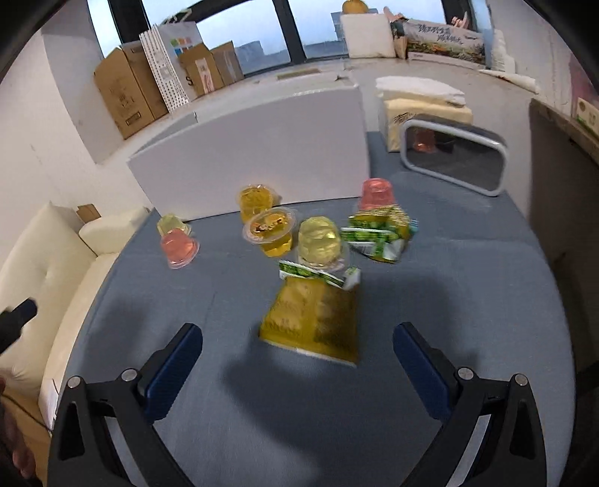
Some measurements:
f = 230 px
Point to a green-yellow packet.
(x=380, y=232)
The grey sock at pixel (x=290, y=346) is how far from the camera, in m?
No grey sock in view, so I can't say.
